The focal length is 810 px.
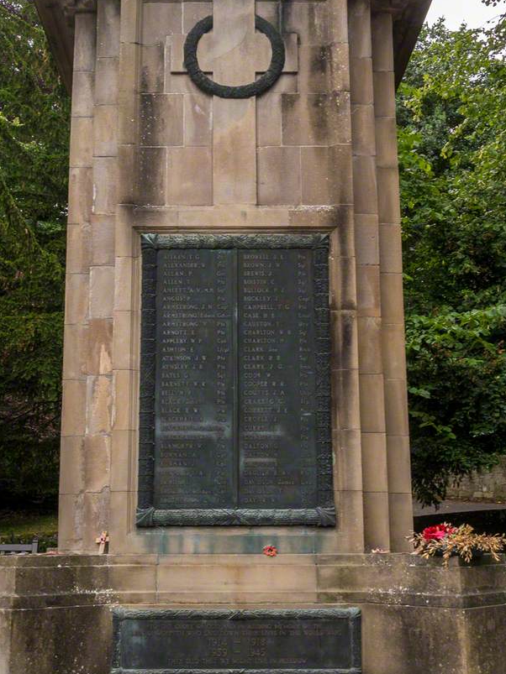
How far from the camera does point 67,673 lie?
6.09 metres

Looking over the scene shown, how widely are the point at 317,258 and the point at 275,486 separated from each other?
6.77 feet

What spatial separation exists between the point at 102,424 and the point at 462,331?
8.60 m

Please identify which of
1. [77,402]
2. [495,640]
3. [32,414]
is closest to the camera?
[495,640]

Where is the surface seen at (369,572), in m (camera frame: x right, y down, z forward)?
(0.95, 1.93, 6.61)

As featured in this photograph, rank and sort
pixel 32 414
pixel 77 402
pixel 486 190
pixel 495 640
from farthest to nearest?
pixel 486 190 → pixel 32 414 → pixel 77 402 → pixel 495 640

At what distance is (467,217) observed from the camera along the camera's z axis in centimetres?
1749

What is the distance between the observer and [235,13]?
7795 millimetres

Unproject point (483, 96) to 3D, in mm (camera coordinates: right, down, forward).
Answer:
(5621, -5875, 20164)

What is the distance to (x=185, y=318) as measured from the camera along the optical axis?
7123 mm

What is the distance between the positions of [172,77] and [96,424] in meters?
3.31

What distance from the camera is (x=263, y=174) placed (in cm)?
752

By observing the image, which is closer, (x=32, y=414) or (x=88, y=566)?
(x=88, y=566)

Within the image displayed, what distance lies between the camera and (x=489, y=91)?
20.2 meters

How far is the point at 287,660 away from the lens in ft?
20.9

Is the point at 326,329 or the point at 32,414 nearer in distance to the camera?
the point at 326,329

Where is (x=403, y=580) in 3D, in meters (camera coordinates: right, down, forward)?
(1.20, 1.94, 6.41)

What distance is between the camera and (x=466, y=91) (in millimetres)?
20729

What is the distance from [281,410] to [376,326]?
124 cm

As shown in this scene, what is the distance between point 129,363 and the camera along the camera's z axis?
277 inches

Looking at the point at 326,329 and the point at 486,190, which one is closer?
the point at 326,329

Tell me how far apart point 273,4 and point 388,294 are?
9.77 feet

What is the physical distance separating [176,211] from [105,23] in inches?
85.1
